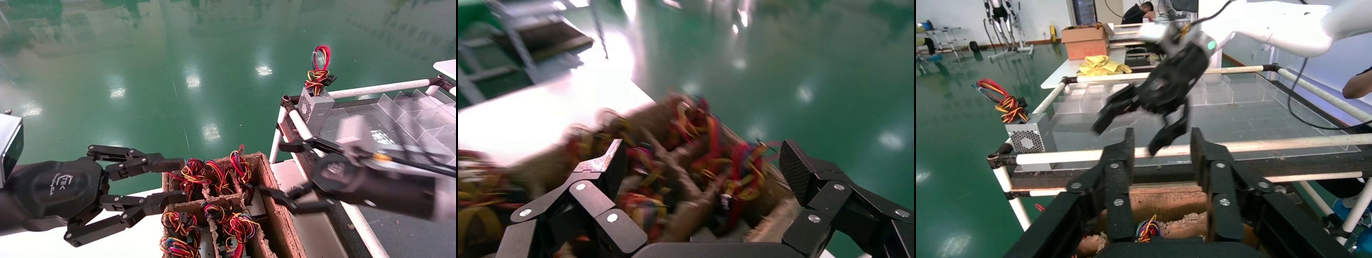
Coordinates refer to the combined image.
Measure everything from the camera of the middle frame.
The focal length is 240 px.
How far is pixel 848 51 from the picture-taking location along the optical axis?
220.4cm

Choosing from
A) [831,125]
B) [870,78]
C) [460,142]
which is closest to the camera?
[460,142]

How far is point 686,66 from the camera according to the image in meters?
2.091

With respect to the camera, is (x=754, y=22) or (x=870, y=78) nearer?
(x=870, y=78)

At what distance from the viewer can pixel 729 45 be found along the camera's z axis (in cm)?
235.1

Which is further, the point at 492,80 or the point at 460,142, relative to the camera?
the point at 492,80

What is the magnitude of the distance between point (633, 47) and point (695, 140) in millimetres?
2294

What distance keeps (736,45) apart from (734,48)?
0.068 m

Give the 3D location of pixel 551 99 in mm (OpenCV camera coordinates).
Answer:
(-484, -114, 831)

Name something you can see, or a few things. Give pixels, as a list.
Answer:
- cardboard crate [689,215]

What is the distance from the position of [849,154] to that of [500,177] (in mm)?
1625

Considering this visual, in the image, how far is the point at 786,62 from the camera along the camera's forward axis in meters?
2.102

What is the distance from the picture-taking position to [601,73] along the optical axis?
3.092ft

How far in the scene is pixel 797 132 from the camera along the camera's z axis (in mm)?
1512

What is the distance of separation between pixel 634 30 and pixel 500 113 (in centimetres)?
221.6

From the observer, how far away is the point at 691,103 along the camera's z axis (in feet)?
1.266

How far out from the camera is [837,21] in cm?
270.1

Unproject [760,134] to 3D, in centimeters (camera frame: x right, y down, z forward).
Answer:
(46.5, 1.5, 150.7)
